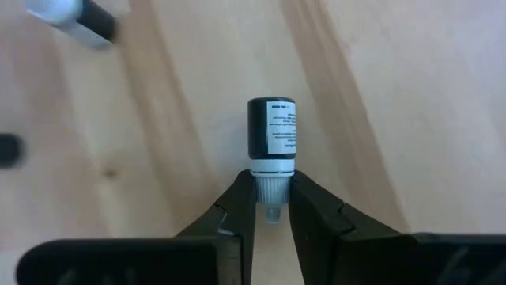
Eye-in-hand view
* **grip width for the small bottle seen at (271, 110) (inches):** 0.6
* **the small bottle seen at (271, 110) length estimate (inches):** 1.9
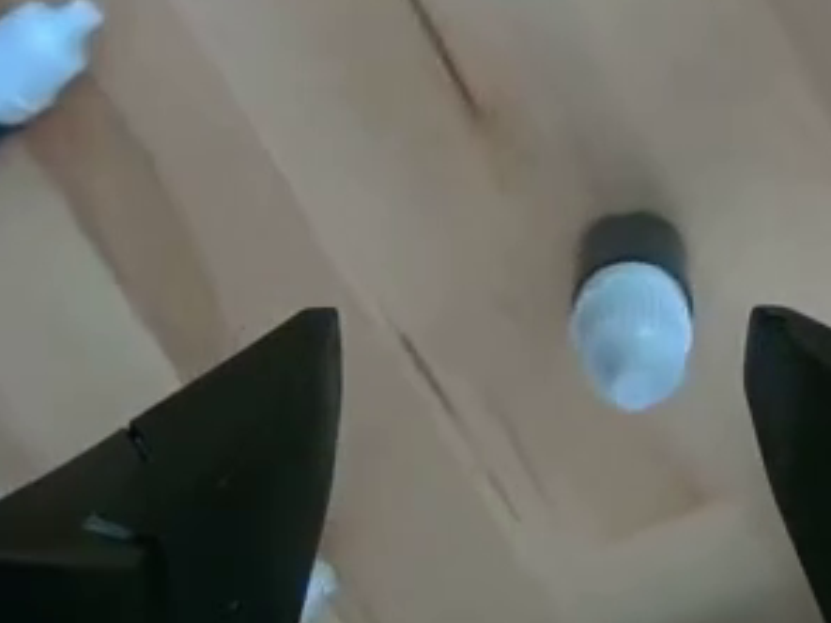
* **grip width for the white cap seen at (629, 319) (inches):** 0.7
